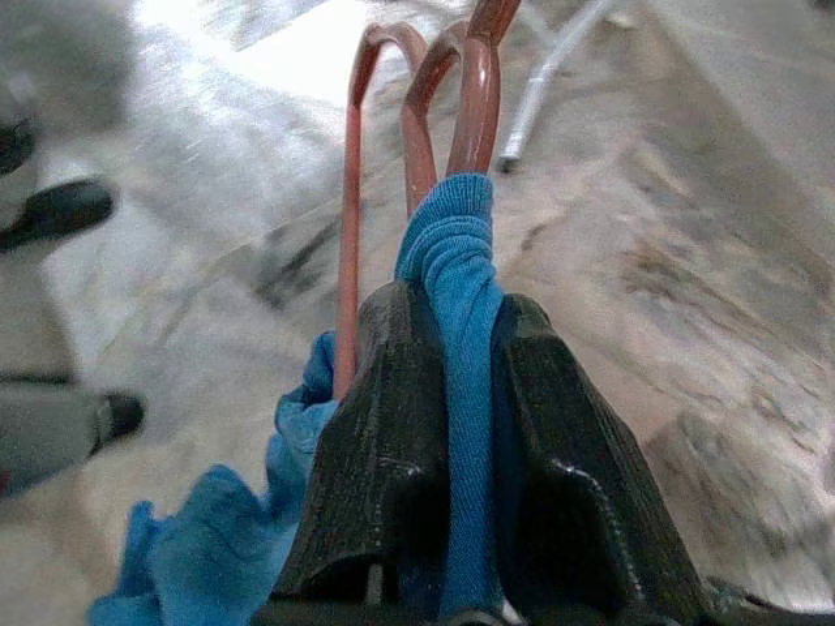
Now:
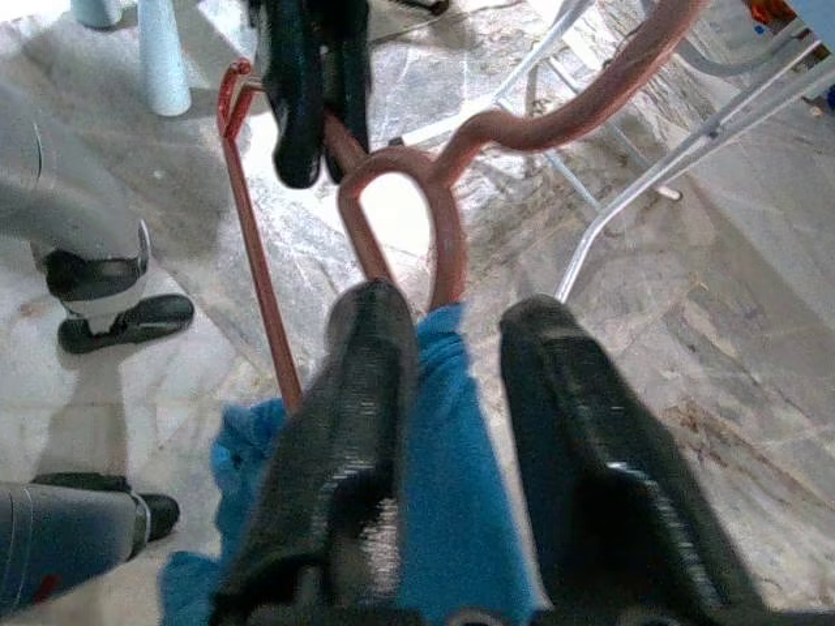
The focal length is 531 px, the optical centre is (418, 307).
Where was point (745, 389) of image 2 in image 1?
[695, 226]
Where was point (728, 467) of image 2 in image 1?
[678, 301]
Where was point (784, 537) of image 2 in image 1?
[725, 359]
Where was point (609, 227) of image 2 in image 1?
[563, 65]
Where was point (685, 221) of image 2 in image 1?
[639, 53]
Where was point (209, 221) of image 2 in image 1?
[111, 86]
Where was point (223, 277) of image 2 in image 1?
[141, 154]
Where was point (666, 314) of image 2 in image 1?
[620, 157]
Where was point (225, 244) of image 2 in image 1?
[135, 113]
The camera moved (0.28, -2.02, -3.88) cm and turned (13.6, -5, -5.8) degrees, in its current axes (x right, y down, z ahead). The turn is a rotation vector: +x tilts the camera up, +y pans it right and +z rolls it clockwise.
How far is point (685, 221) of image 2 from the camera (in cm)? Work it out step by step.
In image 1: (639, 53)
Lens distortion: small
Corrected for the turn = (639, 53) rotated by (-13.6, 5, 5.8) degrees = (694, 212)
Shift in x = 694 - 685 = 9 px, too small to triangulate
Estimated depth ~ 131.4 cm
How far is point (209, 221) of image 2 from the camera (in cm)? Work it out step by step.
In image 1: (111, 86)
Lens distortion: small
Corrected for the turn = (111, 86) rotated by (-13.6, 5, 5.8) degrees = (203, 205)
Shift in y = 205 - 221 = -16 px
Pixels from centre = 205 - 307 = -102 px
Depth = (focal length * move down - pixels from centre * move ahead) / shift = (531 * (-2.02) - (-102) * (-3.88)) / (-16) = (-1072.62 - 395.76) / (-16) = -1468.38 / (-16) = 91.8 cm
